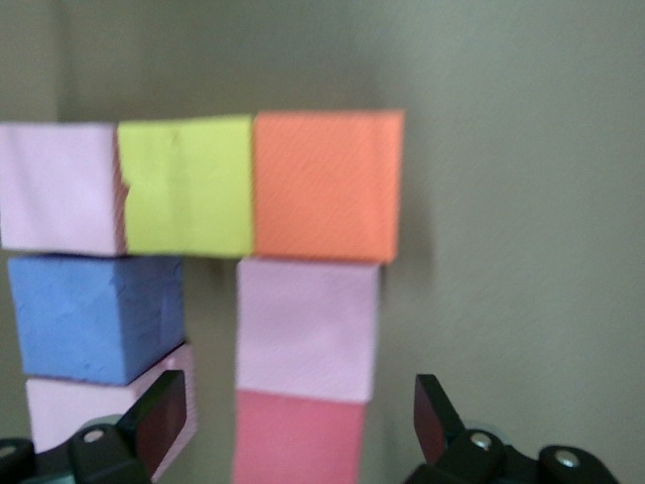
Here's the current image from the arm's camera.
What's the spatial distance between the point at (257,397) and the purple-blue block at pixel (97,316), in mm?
88 mm

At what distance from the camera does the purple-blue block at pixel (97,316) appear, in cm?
18.8 cm

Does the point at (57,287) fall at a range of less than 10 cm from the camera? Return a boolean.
false

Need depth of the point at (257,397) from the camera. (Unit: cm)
17.6 cm

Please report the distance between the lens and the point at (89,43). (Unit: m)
0.230 m

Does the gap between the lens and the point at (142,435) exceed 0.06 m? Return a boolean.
true

